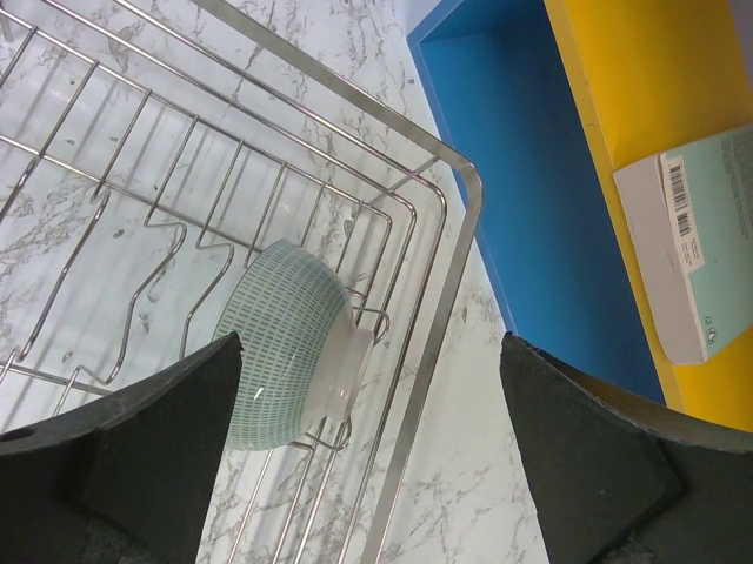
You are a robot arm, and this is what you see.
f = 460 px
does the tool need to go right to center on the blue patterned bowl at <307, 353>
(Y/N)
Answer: N
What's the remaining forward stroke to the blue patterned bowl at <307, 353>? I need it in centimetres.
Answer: 3 cm
